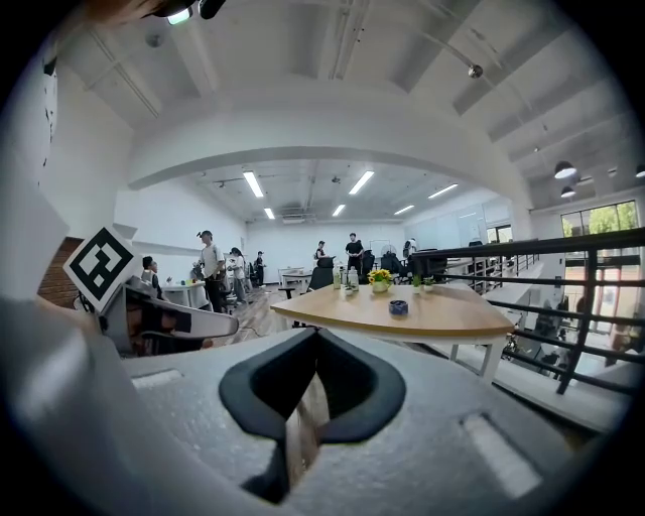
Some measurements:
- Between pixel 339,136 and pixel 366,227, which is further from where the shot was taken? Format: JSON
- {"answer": "pixel 366,227"}
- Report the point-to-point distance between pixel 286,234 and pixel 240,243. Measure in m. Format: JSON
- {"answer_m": 1.90}
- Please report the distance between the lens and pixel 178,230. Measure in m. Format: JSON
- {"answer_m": 2.45}
